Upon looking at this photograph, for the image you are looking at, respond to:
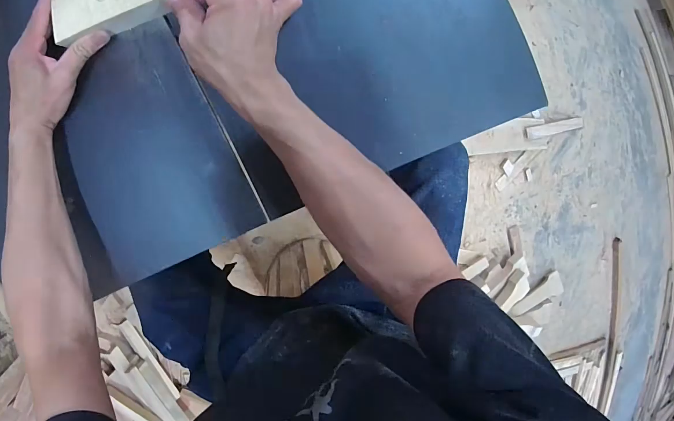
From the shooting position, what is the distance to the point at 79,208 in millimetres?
293

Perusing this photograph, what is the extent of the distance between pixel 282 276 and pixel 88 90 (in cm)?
70.9

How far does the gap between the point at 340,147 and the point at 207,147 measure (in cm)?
12.3

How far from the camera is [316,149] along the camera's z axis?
268mm

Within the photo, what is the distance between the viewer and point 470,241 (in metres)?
1.187

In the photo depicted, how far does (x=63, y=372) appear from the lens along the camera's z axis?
0.597 feet

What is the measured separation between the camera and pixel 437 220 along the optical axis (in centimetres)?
53.3

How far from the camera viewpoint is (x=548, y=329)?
4.414 ft

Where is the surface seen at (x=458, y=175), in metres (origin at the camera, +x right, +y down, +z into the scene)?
(0.194, -0.059, 0.543)

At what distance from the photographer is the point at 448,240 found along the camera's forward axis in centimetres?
53.3

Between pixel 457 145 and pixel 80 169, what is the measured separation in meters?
0.535

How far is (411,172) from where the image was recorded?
0.552 m

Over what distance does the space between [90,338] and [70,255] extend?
0.076 meters

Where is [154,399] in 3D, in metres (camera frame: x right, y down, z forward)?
(-0.598, 0.643, 0.967)

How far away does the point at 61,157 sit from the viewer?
0.282 m

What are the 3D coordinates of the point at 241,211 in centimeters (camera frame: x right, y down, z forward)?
(-8.9, 0.1, 32.9)
